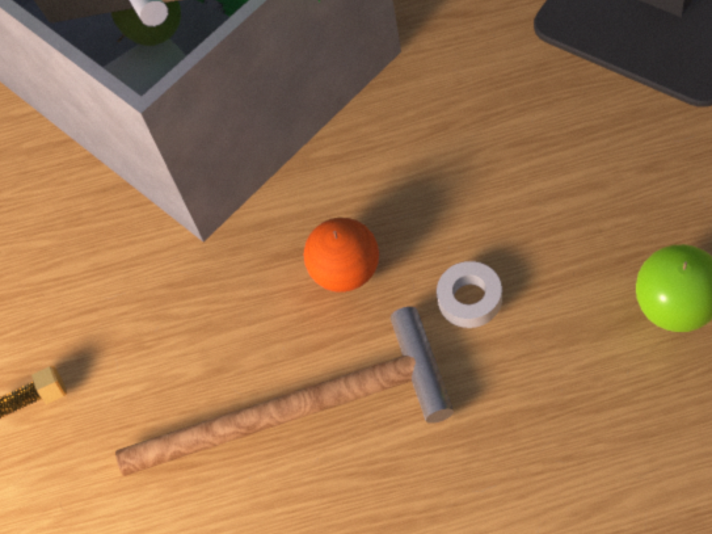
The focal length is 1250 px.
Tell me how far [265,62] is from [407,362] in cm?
30.8

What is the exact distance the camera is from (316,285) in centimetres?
122.5

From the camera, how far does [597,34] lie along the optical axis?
1.313 m

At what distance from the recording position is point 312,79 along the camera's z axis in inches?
49.14

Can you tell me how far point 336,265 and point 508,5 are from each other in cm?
38.9

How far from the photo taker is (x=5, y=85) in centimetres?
139.9

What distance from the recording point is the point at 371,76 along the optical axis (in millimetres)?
1332

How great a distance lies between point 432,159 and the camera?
1278mm

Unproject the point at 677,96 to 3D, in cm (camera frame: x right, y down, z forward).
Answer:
(32.7, -17.4, 126.7)

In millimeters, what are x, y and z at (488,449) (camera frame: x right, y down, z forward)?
(119, 164, 1120)

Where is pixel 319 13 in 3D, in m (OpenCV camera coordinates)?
(-0.034, -0.239, 1.192)

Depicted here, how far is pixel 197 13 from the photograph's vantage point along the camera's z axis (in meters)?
1.410

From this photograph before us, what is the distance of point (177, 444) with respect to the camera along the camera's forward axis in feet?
3.733

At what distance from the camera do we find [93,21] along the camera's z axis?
1424 mm
